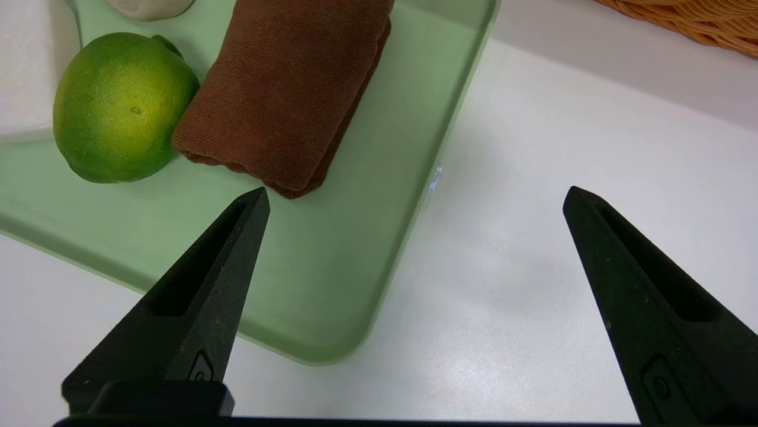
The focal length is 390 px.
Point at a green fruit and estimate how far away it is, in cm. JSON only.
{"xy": [127, 88], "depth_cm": 18.6}
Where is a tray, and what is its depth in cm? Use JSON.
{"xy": [116, 227], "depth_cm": 24.6}
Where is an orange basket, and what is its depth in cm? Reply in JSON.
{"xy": [717, 22], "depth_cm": 20.7}
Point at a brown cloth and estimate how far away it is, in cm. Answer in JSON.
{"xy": [264, 122], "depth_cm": 18.6}
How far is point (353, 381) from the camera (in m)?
0.24
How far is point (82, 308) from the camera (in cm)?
24.7
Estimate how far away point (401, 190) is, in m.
0.24
